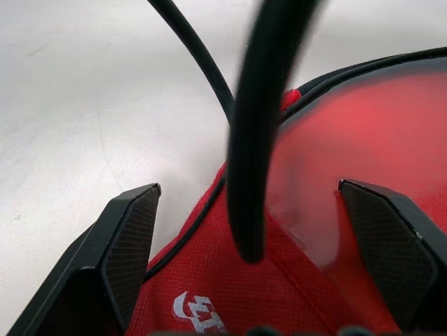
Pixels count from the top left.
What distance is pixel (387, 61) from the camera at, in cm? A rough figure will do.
12 cm
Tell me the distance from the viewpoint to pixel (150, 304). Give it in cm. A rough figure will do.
9 cm
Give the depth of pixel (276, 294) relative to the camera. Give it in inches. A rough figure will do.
3 in
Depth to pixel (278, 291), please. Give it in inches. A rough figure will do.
3 in
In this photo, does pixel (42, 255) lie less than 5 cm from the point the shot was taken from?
no
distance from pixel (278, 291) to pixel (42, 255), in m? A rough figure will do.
0.10 m
